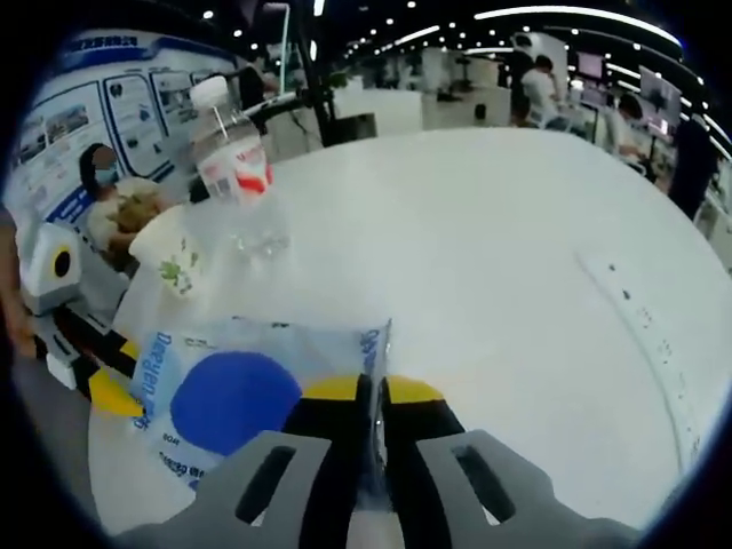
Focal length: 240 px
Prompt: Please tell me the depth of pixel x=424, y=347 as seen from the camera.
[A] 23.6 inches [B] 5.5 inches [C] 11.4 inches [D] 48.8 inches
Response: B

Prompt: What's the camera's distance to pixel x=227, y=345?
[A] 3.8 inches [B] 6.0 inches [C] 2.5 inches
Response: B

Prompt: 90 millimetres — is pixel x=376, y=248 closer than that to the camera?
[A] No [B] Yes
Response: A

